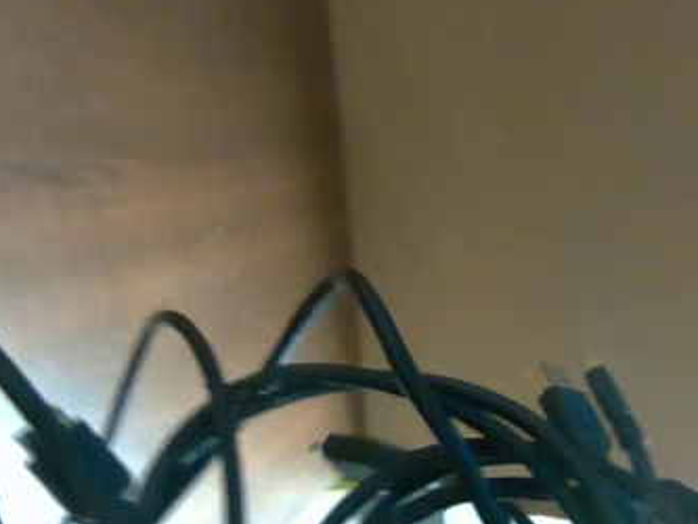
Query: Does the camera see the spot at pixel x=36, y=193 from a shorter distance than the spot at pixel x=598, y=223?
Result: yes
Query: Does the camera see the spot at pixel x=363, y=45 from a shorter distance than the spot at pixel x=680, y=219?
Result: no
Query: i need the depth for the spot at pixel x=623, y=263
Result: From where the picture was taken, the spot at pixel x=623, y=263 is about 70.5 centimetres away.
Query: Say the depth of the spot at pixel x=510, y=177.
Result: Relative to the camera, the spot at pixel x=510, y=177 sits at a depth of 73.7 centimetres.
